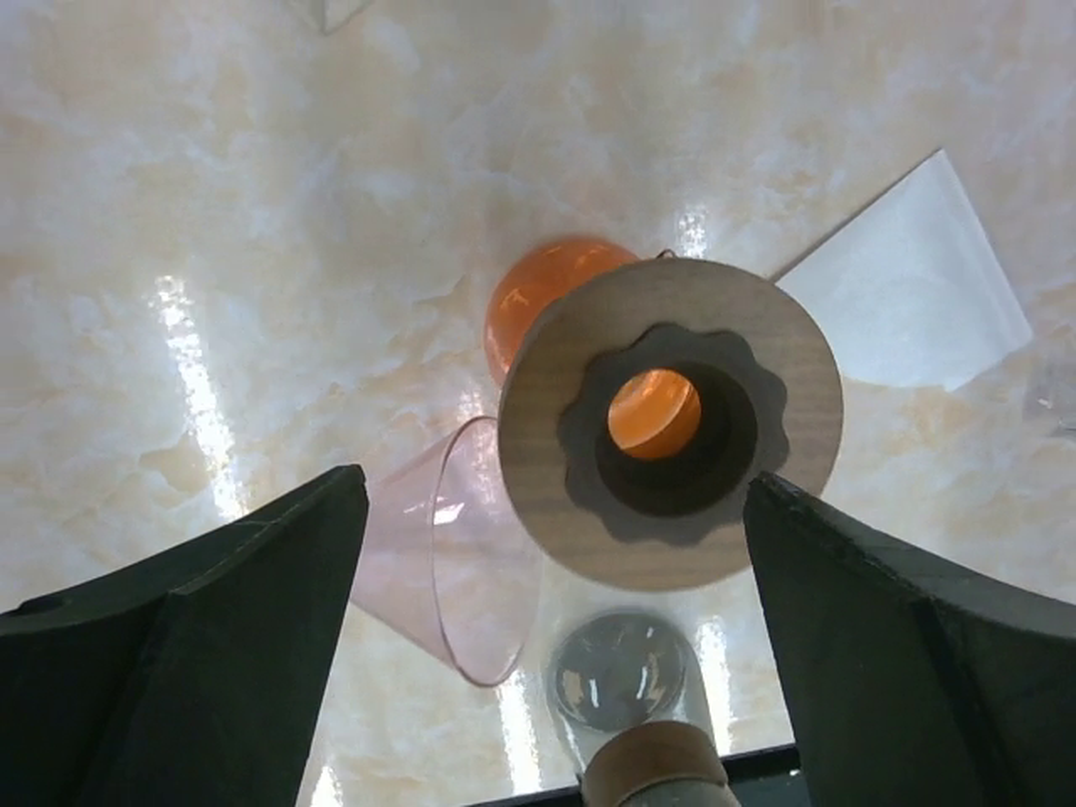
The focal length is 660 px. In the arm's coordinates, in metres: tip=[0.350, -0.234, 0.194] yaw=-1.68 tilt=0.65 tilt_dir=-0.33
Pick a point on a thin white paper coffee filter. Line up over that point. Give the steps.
Thin white paper coffee filter: pixel (910, 298)
Where the gripper would land: (533, 446)
Gap right in the picture ≈ 0.208 m
Gap up in the picture ≈ 0.025 m
Picture right, in the arm's axes = (cos(yaw), sin(yaw)) = (cos(-1.68), sin(-1.68)) = (-0.109, -0.994)
Picture up, in the arm's axes = (-sin(yaw), cos(yaw)) = (0.994, -0.109)
Move = gap right × picture right + gap up × picture up = 0.208 × (-0.109, -0.994) + 0.025 × (0.994, -0.109) = (0.002, -0.209) m
Goal = tip + move = (0.350, -0.234) + (0.002, -0.209) = (0.352, -0.443) m
Distance to move = √(0.002² + (-0.209)²) = 0.209 m
Lined up before moving (within 0.02 m)? 0.209 ≥ 0.02, so no
